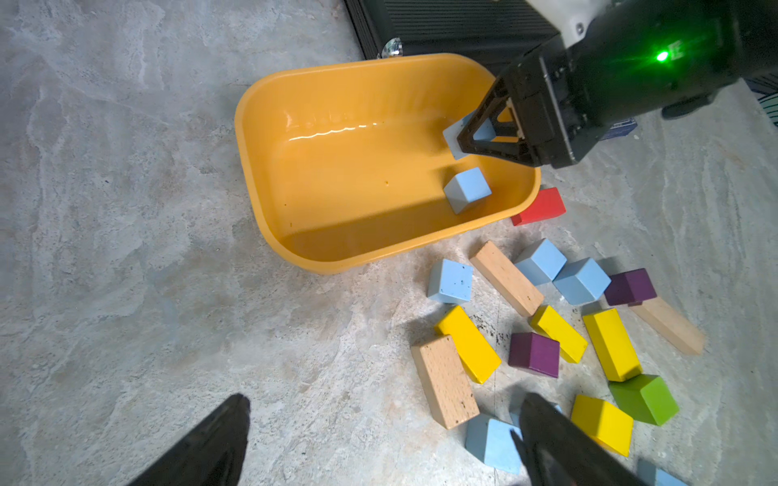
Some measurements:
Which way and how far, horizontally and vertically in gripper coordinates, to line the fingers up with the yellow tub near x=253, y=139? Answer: left by 10.6 centimeters, up by 6.1 centimeters
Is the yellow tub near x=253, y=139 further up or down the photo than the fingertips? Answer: up
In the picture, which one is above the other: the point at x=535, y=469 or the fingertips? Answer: the fingertips
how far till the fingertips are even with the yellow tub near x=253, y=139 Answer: 17.2 centimeters
